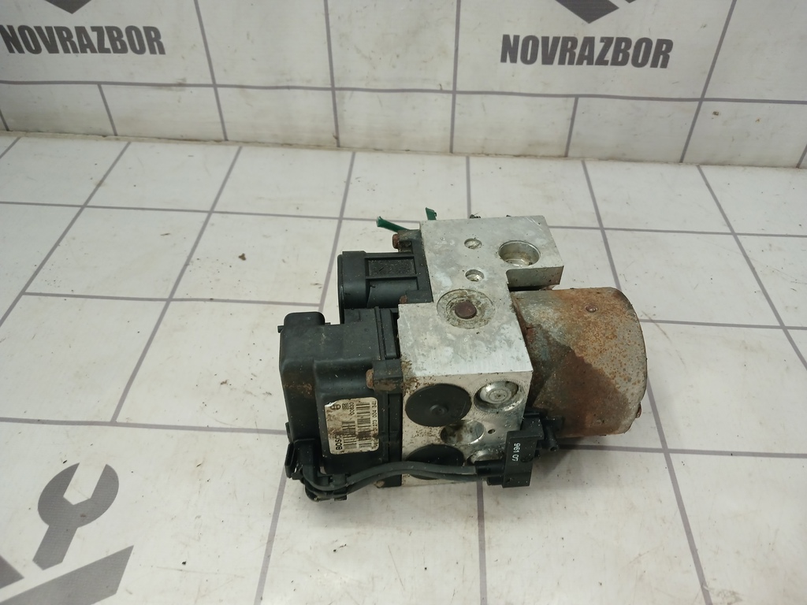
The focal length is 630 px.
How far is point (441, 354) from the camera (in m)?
0.285
